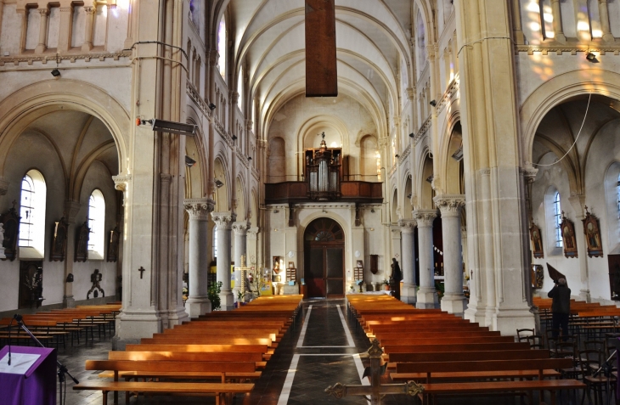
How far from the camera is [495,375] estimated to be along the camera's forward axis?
267 inches

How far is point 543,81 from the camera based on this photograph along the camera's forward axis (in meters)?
12.2

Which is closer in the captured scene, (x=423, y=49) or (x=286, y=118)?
(x=423, y=49)

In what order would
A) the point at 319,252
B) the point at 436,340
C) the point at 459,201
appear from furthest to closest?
1. the point at 319,252
2. the point at 459,201
3. the point at 436,340

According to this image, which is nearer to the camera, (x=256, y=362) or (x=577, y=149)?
(x=256, y=362)

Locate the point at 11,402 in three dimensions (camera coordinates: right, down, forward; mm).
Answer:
(-2897, 1937, 4984)

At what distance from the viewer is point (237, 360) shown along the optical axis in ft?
25.4

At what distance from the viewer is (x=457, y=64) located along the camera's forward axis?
48.8 feet

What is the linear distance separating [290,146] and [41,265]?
1975 cm

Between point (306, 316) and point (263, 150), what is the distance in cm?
1406

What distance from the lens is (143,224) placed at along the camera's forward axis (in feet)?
39.9

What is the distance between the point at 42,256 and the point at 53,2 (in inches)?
322

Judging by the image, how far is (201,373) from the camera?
6895 mm

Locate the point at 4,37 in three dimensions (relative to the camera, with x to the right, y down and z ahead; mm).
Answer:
(-7987, -4310, 13438)

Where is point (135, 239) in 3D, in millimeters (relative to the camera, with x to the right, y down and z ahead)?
(-4109, 880, 12094)

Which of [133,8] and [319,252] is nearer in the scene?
[133,8]

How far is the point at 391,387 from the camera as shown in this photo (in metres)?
4.55

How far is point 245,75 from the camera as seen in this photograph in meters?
26.0

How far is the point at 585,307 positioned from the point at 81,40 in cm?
1560

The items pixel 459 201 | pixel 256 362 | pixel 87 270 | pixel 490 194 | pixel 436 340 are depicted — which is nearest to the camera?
pixel 256 362

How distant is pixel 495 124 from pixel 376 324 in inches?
208

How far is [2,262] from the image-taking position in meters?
15.0

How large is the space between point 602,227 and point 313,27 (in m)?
15.5
